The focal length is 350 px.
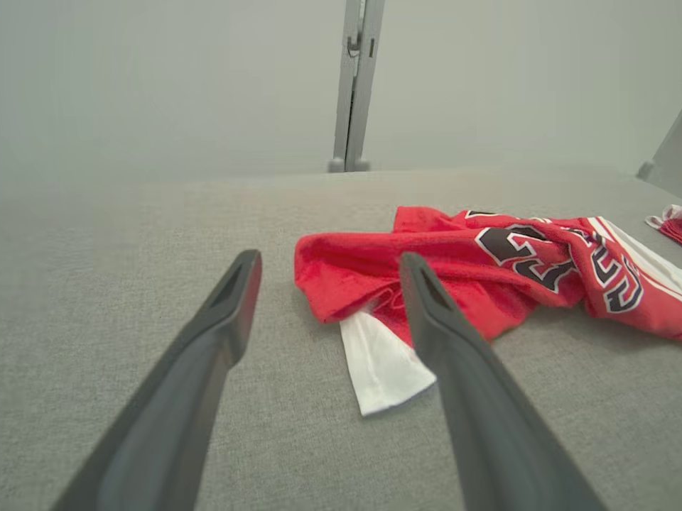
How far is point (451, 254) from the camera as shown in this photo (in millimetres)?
266

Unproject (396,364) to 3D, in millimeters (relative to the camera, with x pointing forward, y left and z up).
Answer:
(225, -34, -69)

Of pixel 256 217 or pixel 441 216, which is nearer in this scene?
pixel 441 216

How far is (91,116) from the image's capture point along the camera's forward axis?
63.9 centimetres

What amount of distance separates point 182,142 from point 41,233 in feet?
1.51

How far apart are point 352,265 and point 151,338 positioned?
0.15 metres

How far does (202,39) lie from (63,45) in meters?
0.24

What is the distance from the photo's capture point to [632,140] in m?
1.10

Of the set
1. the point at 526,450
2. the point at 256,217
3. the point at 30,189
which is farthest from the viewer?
the point at 30,189

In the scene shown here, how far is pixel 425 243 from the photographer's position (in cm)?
25.7

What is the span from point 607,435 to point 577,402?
0.03 meters

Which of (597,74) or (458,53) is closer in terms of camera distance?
(458,53)

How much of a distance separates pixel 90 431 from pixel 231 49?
678 mm

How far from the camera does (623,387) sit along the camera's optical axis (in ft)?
0.87

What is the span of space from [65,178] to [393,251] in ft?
2.55

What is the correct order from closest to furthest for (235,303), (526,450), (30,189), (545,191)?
(526,450) → (235,303) → (545,191) → (30,189)

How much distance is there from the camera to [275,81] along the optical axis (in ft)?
2.32

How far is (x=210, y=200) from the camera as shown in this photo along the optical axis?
0.40 metres

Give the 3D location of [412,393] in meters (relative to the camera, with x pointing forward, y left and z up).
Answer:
(0.214, -0.042, -0.083)

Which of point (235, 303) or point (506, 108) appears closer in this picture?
point (235, 303)

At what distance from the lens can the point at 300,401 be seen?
224mm

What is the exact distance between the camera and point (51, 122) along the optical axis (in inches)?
24.49

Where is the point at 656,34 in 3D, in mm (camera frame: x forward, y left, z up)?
(882, -815, 571)
